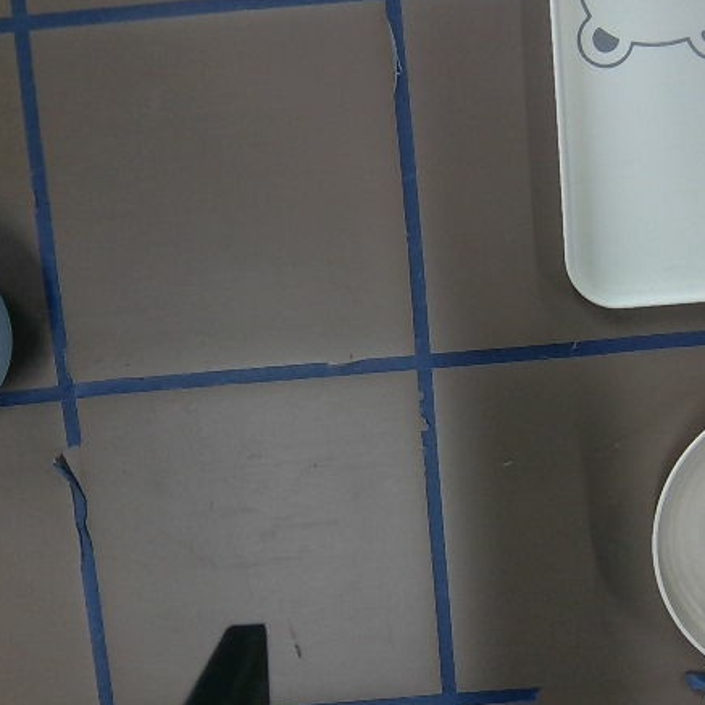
(1) Find the depth of the plate at (691,570).
[A] 32.7 cm [B] 50.9 cm [C] 79.2 cm
Solution: B
(2) What lateral offset separates the plate at (691,570) from the gripper's fingertips?
[A] 16.4 cm to the right [B] 16.4 cm to the left
Solution: A
